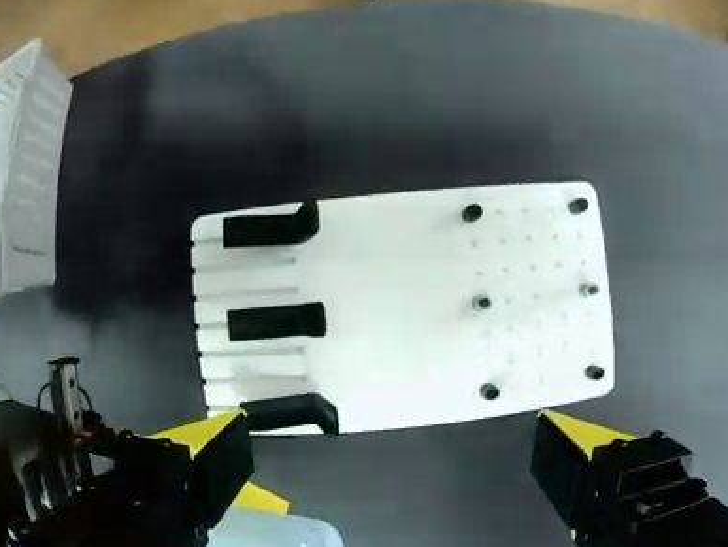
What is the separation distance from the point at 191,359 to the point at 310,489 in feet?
0.424

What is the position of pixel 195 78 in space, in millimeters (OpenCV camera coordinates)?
(-150, -168, 295)

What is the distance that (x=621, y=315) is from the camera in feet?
0.828

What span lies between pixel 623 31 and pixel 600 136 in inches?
5.45

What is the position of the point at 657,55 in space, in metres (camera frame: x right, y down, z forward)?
(0.277, -0.217, 0.266)

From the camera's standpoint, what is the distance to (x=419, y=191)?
10.62 inches

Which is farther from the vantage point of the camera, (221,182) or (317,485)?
(221,182)

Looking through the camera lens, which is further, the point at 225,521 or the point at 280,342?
the point at 280,342

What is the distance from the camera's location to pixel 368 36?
0.937ft

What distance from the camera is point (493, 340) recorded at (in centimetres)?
25.3

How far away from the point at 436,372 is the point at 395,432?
0.171 ft

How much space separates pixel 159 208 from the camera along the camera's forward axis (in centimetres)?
28.6

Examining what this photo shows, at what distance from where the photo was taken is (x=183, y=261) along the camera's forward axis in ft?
0.921

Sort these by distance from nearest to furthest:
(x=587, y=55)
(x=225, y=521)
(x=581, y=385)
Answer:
(x=225, y=521) < (x=581, y=385) < (x=587, y=55)

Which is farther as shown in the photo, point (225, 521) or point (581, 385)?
point (581, 385)

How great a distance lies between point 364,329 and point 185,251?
0.147 metres

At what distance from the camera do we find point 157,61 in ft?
0.990

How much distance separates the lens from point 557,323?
251 mm

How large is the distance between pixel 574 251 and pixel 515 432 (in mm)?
136

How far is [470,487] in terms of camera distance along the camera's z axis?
0.826 ft

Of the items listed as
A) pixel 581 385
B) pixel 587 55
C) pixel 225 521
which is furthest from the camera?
pixel 587 55

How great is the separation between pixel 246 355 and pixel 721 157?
0.451 metres

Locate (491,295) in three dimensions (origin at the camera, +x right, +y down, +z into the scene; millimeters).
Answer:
(84, 14, 256)
